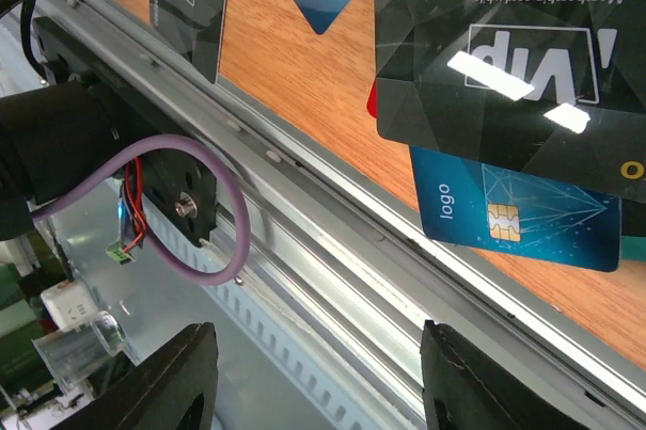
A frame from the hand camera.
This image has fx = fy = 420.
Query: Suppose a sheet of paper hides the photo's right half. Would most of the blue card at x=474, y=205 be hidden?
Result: yes
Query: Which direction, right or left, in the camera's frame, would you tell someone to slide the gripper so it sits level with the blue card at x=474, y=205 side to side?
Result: right
